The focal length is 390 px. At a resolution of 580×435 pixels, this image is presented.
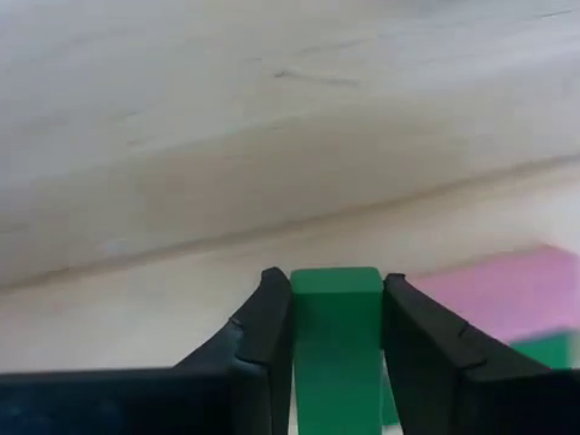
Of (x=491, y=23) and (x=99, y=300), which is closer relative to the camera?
(x=491, y=23)

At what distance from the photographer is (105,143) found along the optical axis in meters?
0.117

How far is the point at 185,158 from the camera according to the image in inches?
4.67

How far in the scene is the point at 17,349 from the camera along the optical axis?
0.138m

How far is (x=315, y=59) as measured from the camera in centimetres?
11.1

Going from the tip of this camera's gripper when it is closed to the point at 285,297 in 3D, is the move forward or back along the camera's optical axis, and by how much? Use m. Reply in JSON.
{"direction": "back", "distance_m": 0.022}

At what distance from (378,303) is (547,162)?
0.076 meters

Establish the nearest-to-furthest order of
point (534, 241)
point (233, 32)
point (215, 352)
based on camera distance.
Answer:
point (215, 352)
point (233, 32)
point (534, 241)

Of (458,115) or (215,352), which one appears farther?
(458,115)

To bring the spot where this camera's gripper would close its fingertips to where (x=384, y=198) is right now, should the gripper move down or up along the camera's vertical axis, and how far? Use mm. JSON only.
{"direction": "up", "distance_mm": 26}

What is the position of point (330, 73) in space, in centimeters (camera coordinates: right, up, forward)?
(1.2, 4.1, 11.2)

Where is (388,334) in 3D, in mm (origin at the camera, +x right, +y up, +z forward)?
(23, -27, 90)

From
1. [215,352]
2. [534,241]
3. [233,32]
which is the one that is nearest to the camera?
[215,352]

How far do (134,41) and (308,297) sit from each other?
8.4cm

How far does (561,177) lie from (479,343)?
0.286 feet

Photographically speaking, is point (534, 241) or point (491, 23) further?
point (534, 241)

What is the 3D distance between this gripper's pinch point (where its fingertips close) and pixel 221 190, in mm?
47

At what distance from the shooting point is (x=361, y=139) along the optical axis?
0.386 feet

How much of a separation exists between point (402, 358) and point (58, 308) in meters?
0.114

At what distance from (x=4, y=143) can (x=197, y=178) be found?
2.21 inches

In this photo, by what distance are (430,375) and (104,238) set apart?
10.4 cm

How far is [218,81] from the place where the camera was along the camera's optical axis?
0.112m

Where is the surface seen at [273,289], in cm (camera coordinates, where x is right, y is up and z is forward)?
(-0.4, -1.7, 9.2)

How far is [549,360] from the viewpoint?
123 mm

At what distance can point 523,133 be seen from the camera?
0.387 feet

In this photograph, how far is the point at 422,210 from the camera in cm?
12.5

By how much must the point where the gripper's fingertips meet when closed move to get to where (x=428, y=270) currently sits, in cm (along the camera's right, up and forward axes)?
(3.3, 0.2, 2.2)
